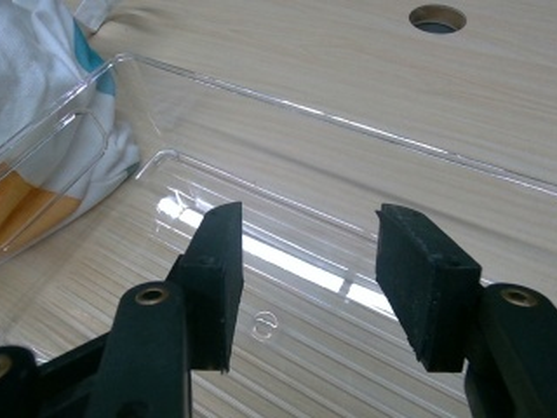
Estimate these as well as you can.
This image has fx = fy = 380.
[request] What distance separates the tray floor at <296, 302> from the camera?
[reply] About 19.9 centimeters
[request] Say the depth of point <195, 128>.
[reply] About 27.9 centimeters
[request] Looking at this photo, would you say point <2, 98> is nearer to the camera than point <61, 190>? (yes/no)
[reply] Yes
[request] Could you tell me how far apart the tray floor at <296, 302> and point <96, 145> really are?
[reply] About 15.7 centimeters
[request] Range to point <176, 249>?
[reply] About 22.2 centimeters
